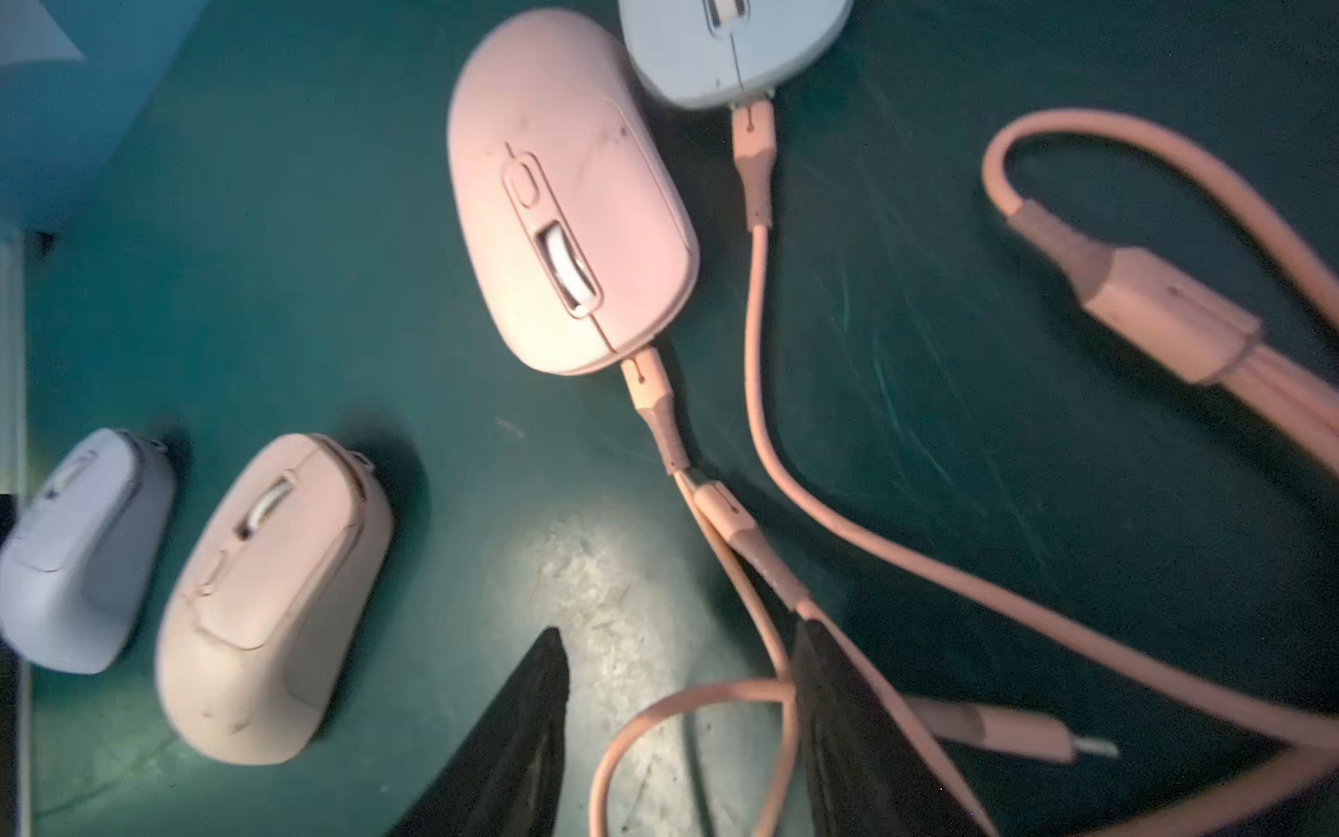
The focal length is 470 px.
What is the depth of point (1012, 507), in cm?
9.5
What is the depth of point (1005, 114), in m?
0.11
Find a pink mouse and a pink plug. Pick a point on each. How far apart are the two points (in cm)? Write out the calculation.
Pink mouse: pixel (572, 196), depth ≈ 11.3 cm
Pink plug: pixel (754, 152), depth ≈ 12.1 cm
Offset across the image ≈ 4.7 cm
Depth offset = 12.1 - 11.3 = 0.8 cm
Total distance = sqrt(offset across the image^2 + depth offset^2) = sqrt(4.7^2 + 0.8^2) = 4.8 cm
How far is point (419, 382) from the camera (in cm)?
17.1
